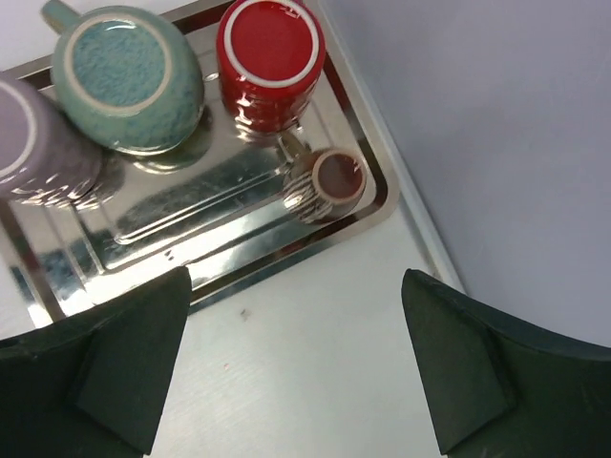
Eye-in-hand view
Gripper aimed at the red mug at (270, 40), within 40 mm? yes
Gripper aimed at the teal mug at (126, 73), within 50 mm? no
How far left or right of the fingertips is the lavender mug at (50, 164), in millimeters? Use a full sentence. To be in line with the lavender mug at (50, 164), the fingertips should slide 175 mm to the left.
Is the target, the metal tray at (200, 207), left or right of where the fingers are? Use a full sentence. The metal tray lies to the gripper's left.
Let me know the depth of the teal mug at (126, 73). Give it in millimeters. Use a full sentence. The camera sees the teal mug at (126, 73) at a depth of 263 mm.
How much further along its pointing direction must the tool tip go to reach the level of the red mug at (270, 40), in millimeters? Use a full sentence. Along the gripper's pointing direction, the red mug at (270, 40) lies ahead of the fingertips by 200 mm.
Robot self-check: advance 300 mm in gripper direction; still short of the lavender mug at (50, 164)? no
